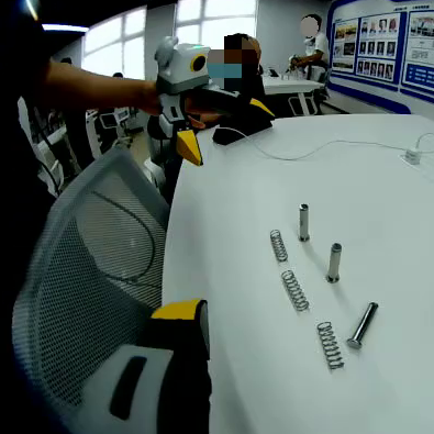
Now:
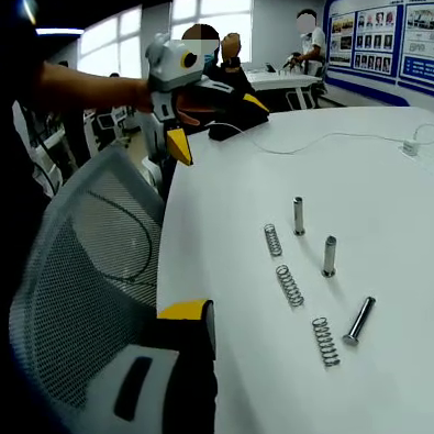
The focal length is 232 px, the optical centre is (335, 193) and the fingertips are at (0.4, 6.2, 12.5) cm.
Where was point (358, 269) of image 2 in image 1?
[362, 274]
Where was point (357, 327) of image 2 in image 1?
[361, 332]
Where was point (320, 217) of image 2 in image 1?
[323, 222]
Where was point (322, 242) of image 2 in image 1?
[328, 248]
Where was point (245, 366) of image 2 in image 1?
[240, 369]
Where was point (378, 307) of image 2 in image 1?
[381, 312]
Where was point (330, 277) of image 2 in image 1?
[334, 282]
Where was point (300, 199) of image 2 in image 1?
[306, 206]
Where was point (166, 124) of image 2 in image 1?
[175, 125]
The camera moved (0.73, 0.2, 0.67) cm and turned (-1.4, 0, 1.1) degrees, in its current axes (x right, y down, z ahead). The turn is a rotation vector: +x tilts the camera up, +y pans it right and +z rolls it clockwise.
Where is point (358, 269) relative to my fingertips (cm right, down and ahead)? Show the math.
Match in image 1: (362, 274)
Lens distortion: small
Without the rotation = (362, 274) rotated by (1.4, 0, -1.1) degrees = (363, 267)
Parallax in x = 363 - 358 = 5 px, too small to triangulate
Depth by eye: about 28.1 cm
Right of the camera: about 2.9 cm
Down from the camera: about 9.6 cm
Offset = (right, down, depth) - fingertips = (2.9, 9.6, 28.1) - (0.4, 6.2, 12.5) = (2.5, 3.4, 15.6) cm
Would the fingertips close on that exact spot? no
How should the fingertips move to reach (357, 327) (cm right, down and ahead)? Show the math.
Match in image 1: (361, 332)
Lens distortion: too large to triangulate
Depth by eye: about 20.6 cm
Right of the camera: about 2.2 cm
Down from the camera: about 13.5 cm
Offset = (right, down, depth) - fingertips = (2.2, 13.5, 20.6) - (0.4, 6.2, 12.5) = (1.8, 7.3, 8.1) cm
Would the fingertips close on that exact spot? no
